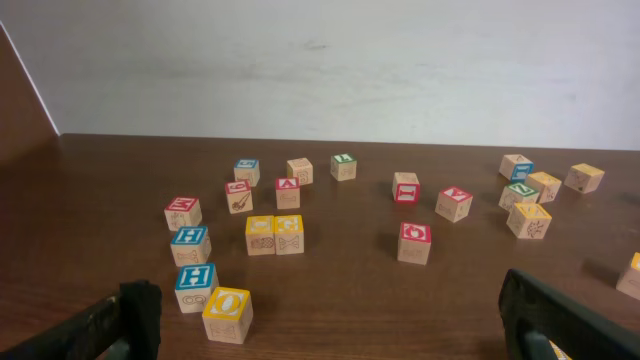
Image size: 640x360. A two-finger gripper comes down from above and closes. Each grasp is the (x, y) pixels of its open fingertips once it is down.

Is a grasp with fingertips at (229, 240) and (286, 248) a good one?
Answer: No

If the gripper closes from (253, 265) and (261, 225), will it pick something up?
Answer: Yes

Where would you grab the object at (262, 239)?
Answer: [[239, 243], [313, 239]]

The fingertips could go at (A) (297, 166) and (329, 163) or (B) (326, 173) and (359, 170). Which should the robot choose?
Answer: B

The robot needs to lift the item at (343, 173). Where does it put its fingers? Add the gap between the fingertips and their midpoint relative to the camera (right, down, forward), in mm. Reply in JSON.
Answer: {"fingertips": [[324, 171], [361, 172]], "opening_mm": 59, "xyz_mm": [36, -14, 520]}

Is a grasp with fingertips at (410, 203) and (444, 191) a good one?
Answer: No

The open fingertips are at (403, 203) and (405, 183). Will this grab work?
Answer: Yes

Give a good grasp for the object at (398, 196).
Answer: [[385, 192], [422, 193]]

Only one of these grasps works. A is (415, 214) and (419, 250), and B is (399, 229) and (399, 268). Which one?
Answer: B

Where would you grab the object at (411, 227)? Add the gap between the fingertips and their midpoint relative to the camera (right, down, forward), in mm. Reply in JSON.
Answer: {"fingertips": [[388, 245], [437, 252]], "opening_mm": 53, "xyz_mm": [102, 76, 359]}

